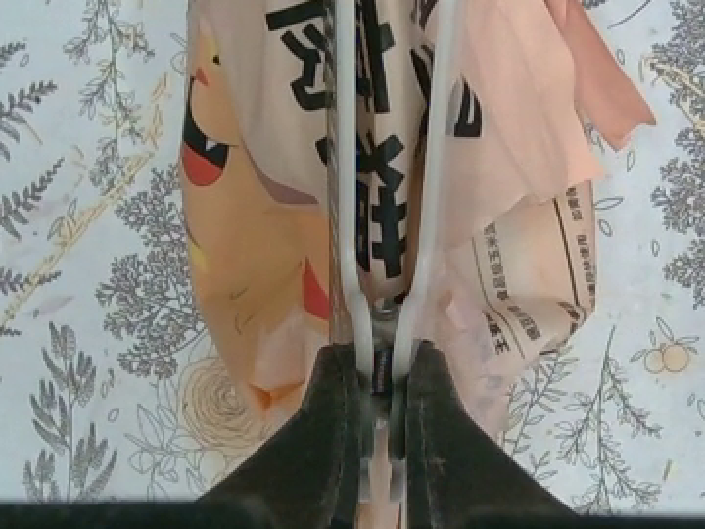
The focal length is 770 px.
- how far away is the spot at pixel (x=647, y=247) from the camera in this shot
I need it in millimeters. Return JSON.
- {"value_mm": 275}
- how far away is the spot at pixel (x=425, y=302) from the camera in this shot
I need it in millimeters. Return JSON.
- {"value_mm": 140}
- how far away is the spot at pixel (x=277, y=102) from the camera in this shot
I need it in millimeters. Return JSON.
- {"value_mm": 151}
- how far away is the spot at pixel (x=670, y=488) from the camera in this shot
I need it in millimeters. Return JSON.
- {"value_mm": 275}
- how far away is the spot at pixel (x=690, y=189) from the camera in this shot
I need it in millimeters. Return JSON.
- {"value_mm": 273}
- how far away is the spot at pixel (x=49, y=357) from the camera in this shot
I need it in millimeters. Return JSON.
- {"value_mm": 301}
